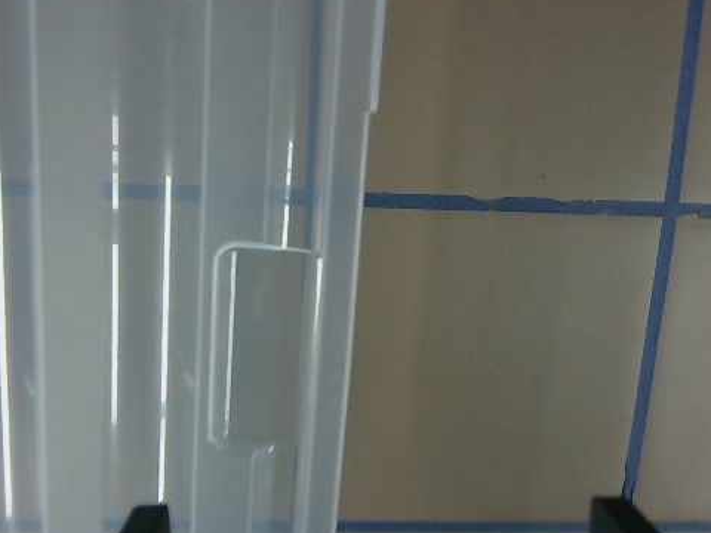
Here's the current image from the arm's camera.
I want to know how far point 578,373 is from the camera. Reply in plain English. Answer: The camera sees point 578,373 at a depth of 48.7 centimetres.
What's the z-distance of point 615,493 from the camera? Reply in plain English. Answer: From the viewpoint of this photo, point 615,493 is 51.2 centimetres away.
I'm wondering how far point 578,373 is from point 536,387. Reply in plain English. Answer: From point 536,387 to point 578,373 it is 3.0 centimetres.
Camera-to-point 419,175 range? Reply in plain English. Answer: Measured from the camera, point 419,175 is 44.6 centimetres away.
